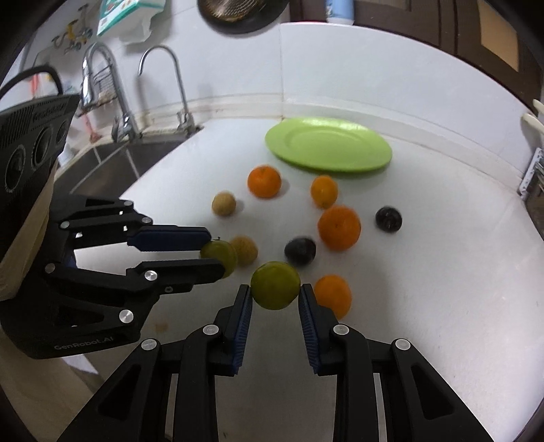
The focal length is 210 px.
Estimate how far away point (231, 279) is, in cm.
18.1
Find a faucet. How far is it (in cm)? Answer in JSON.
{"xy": [127, 128], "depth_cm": 47.6}
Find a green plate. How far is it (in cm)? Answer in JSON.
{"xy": [333, 145], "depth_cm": 33.2}
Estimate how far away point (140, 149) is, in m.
0.489
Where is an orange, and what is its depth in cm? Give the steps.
Location: (339, 224)
Endpoints: (328, 208), (350, 246)
Size in pixels = sqrt((350 - 328)**2 + (246 - 208)**2) = 44 px
Physical size ~ 4.0 cm
Depth = focal length * physical size / size in pixels = 210 * 4.0 / 44 = 19.1 cm
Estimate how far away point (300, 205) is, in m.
0.239
